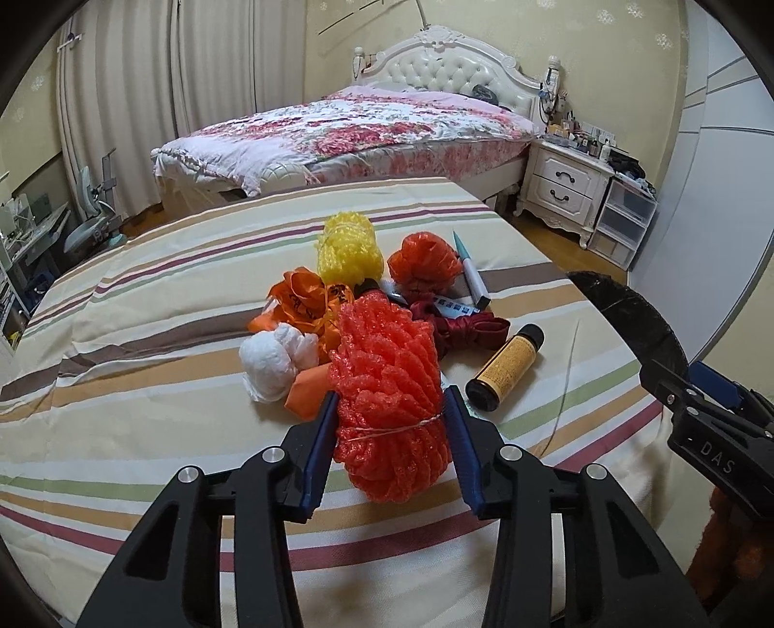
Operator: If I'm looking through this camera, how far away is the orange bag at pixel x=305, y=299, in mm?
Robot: 181 mm.
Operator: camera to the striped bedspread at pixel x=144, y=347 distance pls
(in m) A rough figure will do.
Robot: 0.19 m.
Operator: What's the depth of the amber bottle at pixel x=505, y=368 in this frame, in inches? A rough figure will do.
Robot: 7 in.
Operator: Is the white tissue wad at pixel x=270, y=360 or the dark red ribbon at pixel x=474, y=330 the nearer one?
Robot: The white tissue wad.
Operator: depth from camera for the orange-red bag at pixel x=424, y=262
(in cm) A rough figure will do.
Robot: 21 cm.
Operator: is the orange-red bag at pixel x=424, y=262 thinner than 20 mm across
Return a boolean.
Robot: False
